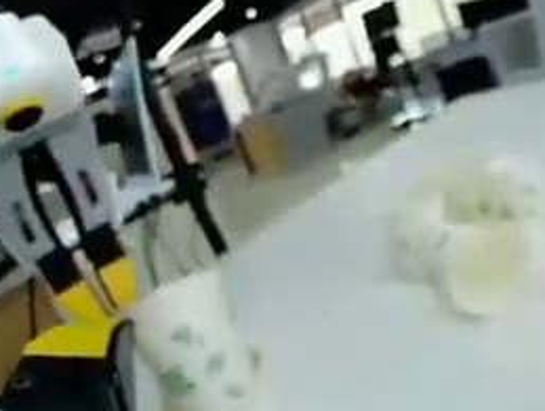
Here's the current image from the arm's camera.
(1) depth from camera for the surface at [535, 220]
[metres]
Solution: 0.35
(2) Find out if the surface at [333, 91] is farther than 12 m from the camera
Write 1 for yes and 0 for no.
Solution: 0
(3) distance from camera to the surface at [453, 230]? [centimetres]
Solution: 35
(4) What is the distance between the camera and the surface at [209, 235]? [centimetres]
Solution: 93
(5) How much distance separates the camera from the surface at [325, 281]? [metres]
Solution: 0.52
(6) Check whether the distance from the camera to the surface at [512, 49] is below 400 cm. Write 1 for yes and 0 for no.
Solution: 1
